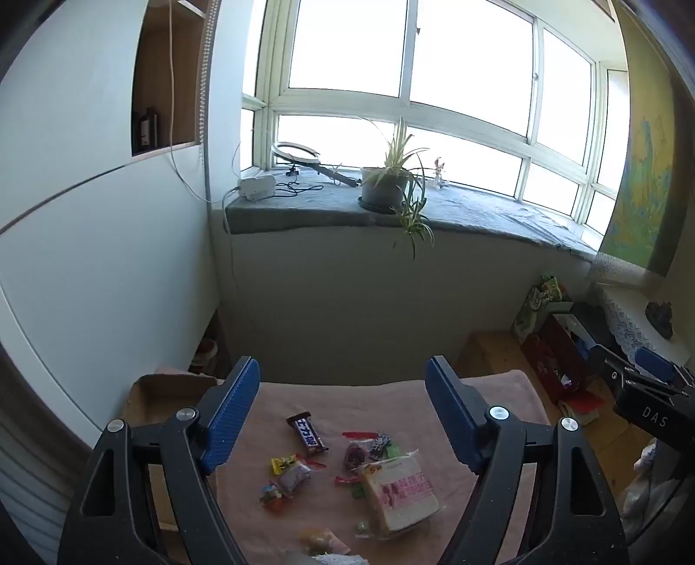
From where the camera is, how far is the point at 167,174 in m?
0.437

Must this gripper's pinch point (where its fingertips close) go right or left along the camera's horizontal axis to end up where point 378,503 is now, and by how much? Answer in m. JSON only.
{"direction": "right", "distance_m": 0.046}

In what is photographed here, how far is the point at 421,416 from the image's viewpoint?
1.361 feet

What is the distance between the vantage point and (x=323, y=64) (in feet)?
3.341

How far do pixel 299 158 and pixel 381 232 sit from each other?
563 mm

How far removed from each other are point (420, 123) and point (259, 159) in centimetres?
87.8

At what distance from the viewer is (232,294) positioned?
2.724ft

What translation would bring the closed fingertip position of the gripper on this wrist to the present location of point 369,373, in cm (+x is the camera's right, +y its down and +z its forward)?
(11.3, 31.6, 92.3)

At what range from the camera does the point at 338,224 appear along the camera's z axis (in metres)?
0.717

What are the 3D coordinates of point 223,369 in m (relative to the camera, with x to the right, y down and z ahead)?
(-0.459, 0.312, 0.921)

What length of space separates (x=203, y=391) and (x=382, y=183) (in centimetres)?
65.1

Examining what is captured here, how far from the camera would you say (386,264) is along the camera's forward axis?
790 millimetres

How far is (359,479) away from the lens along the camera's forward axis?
31.2cm

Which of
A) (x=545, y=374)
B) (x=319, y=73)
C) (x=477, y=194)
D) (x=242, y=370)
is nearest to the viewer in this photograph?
(x=242, y=370)

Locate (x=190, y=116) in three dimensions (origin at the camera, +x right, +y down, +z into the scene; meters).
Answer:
(-0.387, -0.437, 0.493)

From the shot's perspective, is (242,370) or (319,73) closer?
(242,370)

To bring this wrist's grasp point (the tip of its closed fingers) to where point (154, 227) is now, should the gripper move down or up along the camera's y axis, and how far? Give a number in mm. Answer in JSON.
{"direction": "up", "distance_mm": 157}

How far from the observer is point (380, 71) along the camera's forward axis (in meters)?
1.044

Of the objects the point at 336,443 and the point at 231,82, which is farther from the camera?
the point at 231,82

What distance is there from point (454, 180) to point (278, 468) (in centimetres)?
159.1

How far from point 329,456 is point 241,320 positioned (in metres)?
0.646

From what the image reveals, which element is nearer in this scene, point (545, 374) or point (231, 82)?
point (231, 82)

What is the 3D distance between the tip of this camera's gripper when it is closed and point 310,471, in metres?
0.308

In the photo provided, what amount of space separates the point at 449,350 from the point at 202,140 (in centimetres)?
113.7

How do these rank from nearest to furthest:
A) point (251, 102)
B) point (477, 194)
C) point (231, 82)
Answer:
point (231, 82), point (251, 102), point (477, 194)

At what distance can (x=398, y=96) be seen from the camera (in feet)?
3.656

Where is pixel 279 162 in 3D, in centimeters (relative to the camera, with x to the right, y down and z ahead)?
(-33.8, -67.5, 129.6)
